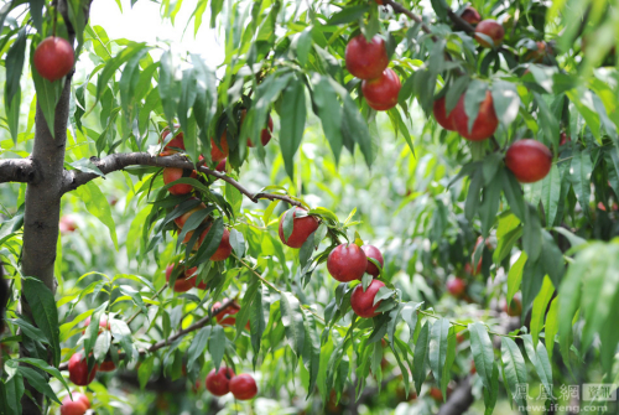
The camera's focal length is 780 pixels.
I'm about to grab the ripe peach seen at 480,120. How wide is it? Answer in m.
For the ripe peach seen at 480,120, the width is 0.064 metres.
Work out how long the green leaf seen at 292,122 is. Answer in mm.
The maximum extent of the green leaf seen at 292,122 is roughly 124 millimetres.
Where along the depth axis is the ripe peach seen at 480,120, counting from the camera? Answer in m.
Along the camera's viewing axis, the ripe peach seen at 480,120 is 1.023 metres out.
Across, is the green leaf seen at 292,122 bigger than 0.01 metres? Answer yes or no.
yes
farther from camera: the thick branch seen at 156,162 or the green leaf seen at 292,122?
Of the thick branch seen at 156,162 and the green leaf seen at 292,122, the one with the larger depth is the thick branch.
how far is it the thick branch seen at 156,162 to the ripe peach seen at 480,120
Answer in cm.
In the real scene, the thick branch seen at 156,162 and the ripe peach seen at 480,120 are separated by 57.8 centimetres, point to point.
